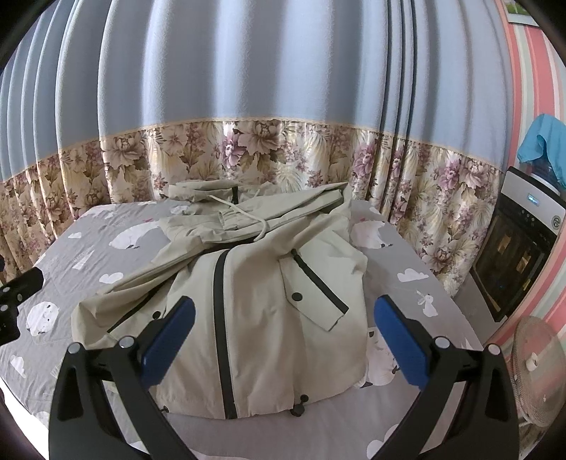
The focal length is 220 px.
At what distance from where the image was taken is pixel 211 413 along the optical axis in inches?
6.53

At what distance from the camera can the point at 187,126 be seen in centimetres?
58.6

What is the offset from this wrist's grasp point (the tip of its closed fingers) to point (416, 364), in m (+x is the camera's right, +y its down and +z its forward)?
(0.049, 0.014, -0.069)

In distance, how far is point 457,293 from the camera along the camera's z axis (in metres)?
0.805

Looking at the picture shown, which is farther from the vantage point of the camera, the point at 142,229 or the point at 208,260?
the point at 142,229

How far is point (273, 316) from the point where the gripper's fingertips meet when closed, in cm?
14.5

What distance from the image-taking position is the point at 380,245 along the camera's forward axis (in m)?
0.474

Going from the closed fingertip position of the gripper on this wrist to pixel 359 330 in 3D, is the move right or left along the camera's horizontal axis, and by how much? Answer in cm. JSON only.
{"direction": "right", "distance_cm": 9.1}

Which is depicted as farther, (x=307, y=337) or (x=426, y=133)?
(x=426, y=133)

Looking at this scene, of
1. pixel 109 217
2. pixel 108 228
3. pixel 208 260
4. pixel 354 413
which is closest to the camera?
pixel 354 413

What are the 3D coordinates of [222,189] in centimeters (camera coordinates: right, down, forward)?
(-15.3, -10.9, 52.6)

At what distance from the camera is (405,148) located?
0.653m

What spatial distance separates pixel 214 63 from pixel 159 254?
60.3cm

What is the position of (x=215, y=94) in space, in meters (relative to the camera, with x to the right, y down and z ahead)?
(-0.218, -0.441, 0.569)

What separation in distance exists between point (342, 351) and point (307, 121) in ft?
1.988

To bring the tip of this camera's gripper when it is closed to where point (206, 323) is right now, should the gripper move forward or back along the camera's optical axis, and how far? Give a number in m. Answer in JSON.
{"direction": "forward", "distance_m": 0.094}

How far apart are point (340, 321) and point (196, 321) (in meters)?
0.175

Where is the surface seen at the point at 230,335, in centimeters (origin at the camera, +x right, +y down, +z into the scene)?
(-6.0, 11.7, 22.3)

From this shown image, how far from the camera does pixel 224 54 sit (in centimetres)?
47.9

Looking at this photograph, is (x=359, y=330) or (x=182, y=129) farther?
(x=182, y=129)

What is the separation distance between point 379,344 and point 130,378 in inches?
11.79

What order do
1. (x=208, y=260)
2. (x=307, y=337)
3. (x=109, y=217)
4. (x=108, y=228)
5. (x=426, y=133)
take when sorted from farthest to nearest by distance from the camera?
(x=426, y=133) > (x=109, y=217) > (x=108, y=228) > (x=208, y=260) > (x=307, y=337)

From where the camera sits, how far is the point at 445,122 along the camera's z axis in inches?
22.75

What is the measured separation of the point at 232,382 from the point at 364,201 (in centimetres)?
65.7

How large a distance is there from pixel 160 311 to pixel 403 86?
877 mm

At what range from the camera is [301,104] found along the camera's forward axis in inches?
22.93

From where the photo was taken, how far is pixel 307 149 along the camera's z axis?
64.4 cm
